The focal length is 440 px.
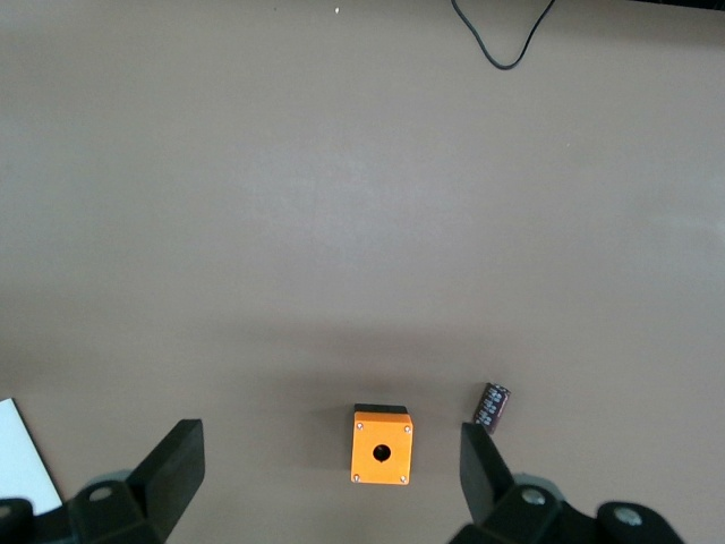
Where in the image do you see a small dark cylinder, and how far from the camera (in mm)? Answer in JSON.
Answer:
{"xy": [492, 407], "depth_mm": 573}

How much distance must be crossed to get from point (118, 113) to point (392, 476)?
1.901 feet

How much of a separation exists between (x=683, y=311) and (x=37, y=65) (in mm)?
920

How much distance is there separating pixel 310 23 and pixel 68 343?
20.90 inches

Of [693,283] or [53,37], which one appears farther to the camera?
[693,283]

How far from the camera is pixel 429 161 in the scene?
58.1 centimetres

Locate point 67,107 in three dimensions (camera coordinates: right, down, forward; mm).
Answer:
(-387, -216, 563)

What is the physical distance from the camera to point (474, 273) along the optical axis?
59.0 cm

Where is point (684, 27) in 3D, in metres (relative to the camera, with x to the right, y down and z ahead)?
(0.426, -0.328, 0.580)

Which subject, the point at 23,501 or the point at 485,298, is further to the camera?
the point at 485,298

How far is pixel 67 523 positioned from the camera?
0.10 metres

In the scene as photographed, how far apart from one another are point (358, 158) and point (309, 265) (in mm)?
156

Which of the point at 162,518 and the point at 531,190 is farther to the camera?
the point at 531,190

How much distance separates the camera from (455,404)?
59.8 centimetres

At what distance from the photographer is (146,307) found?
0.58 meters

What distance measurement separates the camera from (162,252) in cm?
57.6

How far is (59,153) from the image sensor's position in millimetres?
566

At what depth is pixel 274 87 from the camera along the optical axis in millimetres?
569
